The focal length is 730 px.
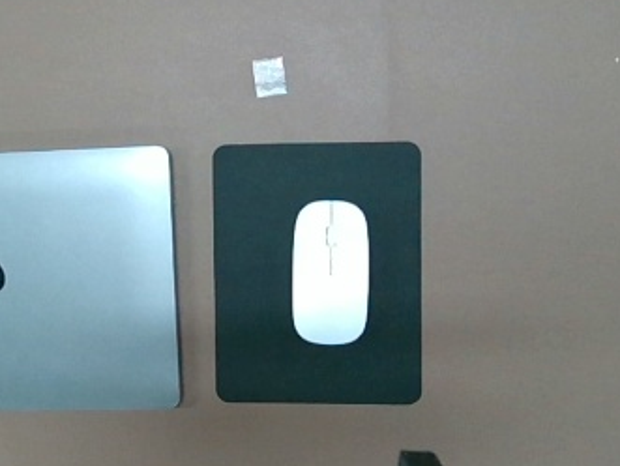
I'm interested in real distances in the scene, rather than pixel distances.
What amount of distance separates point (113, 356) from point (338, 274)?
192 millimetres

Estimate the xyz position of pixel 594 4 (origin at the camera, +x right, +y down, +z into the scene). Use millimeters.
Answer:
(215, -174, 566)

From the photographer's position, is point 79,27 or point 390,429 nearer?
point 79,27

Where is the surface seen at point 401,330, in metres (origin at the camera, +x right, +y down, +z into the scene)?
(0.070, 0.076, 0.587)

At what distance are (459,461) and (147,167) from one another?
0.34 metres

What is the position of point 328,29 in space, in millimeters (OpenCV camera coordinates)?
(14, -160, 564)

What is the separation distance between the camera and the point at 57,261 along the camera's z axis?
568 mm

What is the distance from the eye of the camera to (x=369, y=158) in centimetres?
57.4

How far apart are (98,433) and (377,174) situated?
310 mm

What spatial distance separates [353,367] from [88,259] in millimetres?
228

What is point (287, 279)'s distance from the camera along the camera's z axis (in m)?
0.58

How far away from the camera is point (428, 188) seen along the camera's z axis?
1.895 feet

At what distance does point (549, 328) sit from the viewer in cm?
59.0

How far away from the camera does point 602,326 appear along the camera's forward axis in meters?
0.59

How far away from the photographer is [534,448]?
0.60 metres

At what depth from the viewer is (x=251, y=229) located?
0.58 metres

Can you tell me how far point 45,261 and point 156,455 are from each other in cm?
18.3

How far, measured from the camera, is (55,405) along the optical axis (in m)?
0.58

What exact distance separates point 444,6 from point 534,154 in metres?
0.13
